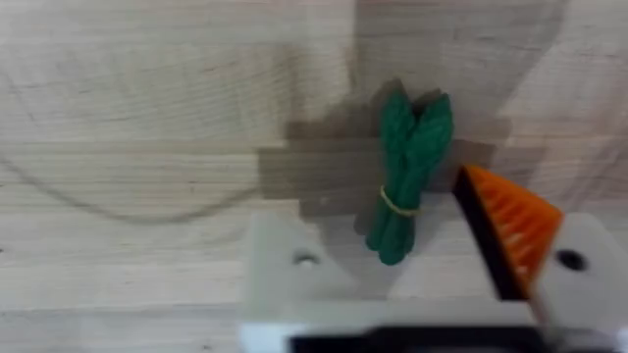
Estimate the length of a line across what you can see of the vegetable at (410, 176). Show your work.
Physical size ≈ 8.1 cm
Opposite edges: (400, 261), (419, 107)
Size in pixels = √((419 − 400)² + (261 − 107)²) = 155 px
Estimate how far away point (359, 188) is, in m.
0.195
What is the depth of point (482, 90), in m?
0.169
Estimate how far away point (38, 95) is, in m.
0.165
